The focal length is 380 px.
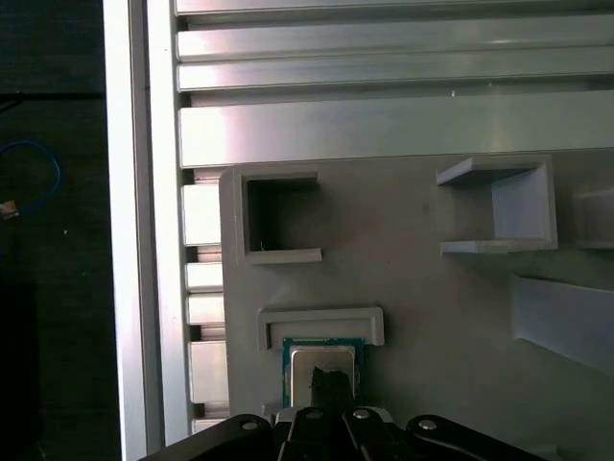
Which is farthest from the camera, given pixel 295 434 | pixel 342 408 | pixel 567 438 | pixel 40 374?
pixel 40 374

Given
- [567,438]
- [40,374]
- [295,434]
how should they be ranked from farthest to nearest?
[40,374] → [567,438] → [295,434]

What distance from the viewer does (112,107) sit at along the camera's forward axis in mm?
194

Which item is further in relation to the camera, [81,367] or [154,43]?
[81,367]

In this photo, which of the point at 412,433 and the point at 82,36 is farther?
the point at 82,36

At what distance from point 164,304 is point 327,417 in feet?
0.386

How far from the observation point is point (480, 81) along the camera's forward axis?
197 mm

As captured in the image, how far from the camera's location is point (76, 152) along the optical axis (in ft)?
3.442

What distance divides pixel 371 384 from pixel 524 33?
197 millimetres

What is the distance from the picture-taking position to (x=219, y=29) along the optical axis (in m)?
0.198

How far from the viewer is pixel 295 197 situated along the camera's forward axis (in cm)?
18.8

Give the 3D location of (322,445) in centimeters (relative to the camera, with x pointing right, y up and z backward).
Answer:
(0.4, -5.0, -9.0)

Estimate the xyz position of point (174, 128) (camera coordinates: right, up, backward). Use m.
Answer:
(-0.068, 0.055, -0.194)

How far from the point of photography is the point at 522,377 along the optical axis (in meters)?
0.187

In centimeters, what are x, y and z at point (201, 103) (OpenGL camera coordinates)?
(-5.5, 6.9, -19.8)

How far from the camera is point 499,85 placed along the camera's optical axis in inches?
7.77

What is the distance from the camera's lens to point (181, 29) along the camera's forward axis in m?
0.199

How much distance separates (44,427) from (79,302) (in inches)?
13.92

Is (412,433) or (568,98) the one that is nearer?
(412,433)

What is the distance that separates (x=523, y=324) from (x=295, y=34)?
184 millimetres

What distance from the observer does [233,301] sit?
0.187 meters

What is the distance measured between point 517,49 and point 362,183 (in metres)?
0.110

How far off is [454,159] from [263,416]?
0.158 meters
